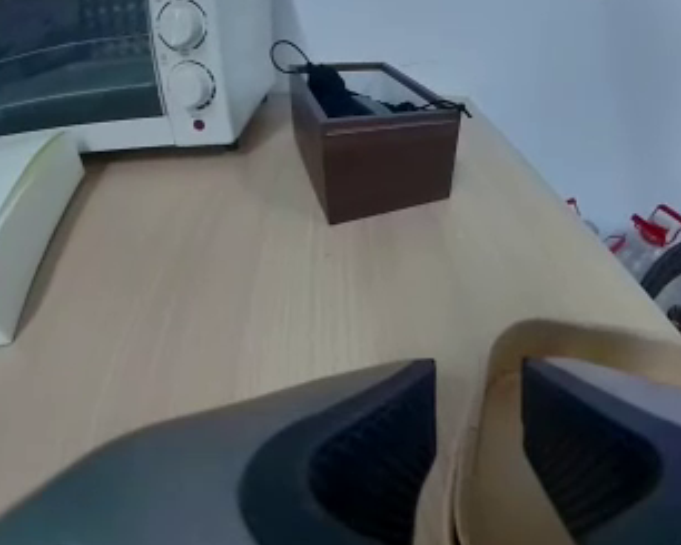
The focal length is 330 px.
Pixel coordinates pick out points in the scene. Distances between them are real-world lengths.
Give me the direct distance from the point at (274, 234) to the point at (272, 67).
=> Best guess: 388 mm.
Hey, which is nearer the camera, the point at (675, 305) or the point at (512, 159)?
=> The point at (512, 159), by the look of it.
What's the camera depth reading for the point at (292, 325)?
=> Estimated at 245 mm.
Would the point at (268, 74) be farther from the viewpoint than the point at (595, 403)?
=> Yes.
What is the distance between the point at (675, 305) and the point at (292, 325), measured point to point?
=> Estimated: 824 mm.
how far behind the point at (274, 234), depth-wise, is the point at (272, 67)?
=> It's 223 mm farther away.
